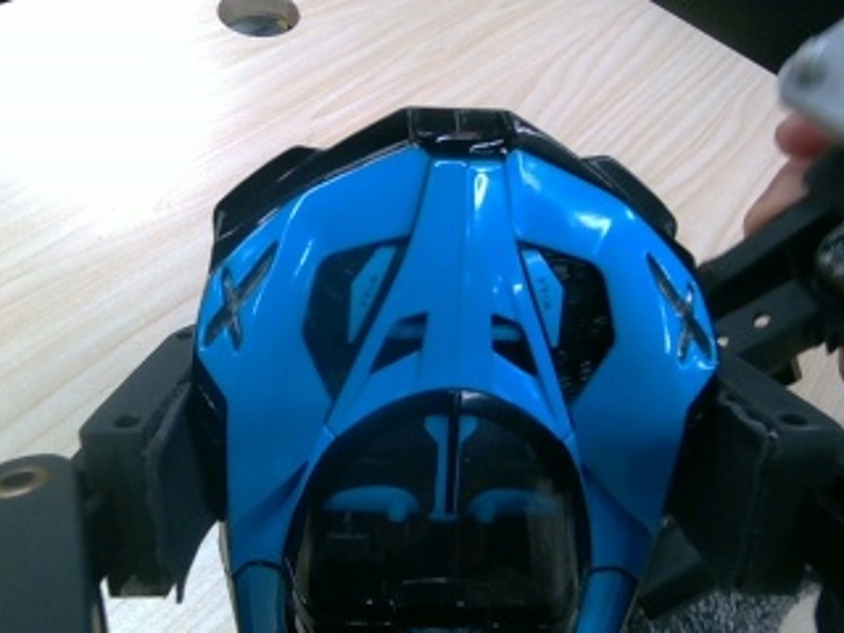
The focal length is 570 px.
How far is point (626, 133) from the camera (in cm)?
33.8
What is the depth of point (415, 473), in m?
0.07
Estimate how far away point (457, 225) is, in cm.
6.4
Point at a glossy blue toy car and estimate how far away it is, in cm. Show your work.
Pixel: (454, 370)
Edge pixels: (196, 369), (713, 369)
Span in pixels = 713 − 196 = 517 px
True span ≈ 6.2 cm
Distance from the camera = focal length × true span / span in pixels = 570 × 6.2 / 517 = 6.8 cm
